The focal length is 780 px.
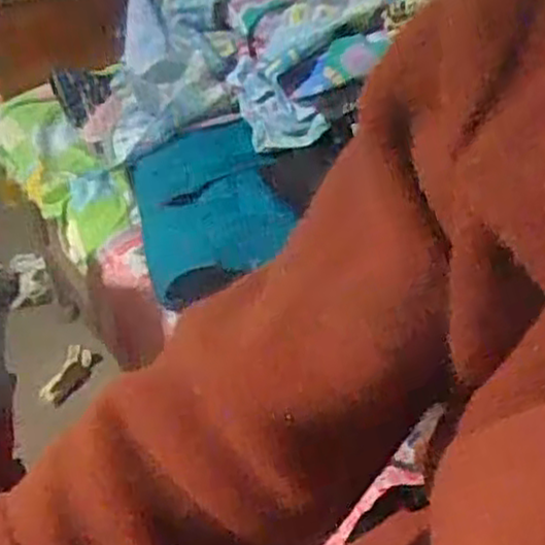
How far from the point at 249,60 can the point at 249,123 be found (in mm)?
132

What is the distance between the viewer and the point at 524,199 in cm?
20.3

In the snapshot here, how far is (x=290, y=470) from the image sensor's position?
27.4 centimetres

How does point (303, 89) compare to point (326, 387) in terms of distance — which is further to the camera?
point (303, 89)

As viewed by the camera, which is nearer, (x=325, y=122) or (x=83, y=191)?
(x=325, y=122)

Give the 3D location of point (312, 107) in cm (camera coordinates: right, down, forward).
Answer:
(4.7, -19.0, 91.6)

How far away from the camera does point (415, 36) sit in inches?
9.18

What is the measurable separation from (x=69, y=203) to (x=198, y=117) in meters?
0.202

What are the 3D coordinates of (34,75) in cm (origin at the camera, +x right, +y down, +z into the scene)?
(-43.0, -35.4, 144.1)

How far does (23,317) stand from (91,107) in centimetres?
51.4

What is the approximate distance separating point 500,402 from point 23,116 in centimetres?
106.7

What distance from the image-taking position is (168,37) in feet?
3.580

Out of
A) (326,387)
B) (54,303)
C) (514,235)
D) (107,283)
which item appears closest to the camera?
(514,235)

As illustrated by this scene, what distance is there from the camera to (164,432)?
285mm

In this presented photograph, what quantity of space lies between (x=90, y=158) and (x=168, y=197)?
0.190 m

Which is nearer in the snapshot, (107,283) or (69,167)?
(107,283)

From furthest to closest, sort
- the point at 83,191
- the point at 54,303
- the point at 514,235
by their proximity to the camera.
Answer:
the point at 54,303, the point at 83,191, the point at 514,235

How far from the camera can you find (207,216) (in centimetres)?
92.5

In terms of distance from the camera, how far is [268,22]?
3.564 ft

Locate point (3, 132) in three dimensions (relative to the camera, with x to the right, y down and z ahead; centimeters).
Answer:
(-39.7, -20.6, 117.6)

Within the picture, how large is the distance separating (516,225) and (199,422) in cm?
13.7

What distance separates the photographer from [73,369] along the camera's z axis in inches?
51.54

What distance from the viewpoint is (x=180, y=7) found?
1099 mm
